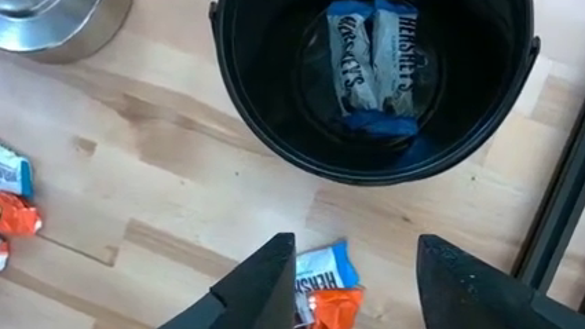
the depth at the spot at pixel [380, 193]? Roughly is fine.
Around 324mm

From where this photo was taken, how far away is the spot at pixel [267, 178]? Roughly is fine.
Around 337mm

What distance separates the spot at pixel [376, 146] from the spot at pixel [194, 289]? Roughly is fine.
Around 176mm

